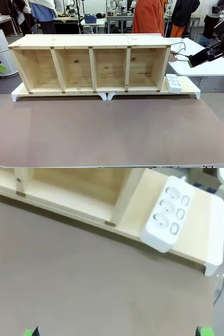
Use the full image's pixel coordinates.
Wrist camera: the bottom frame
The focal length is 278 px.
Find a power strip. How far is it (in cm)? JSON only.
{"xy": [169, 211], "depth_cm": 56.0}
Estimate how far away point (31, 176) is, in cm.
52.6
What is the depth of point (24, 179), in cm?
49.1
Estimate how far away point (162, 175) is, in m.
0.652
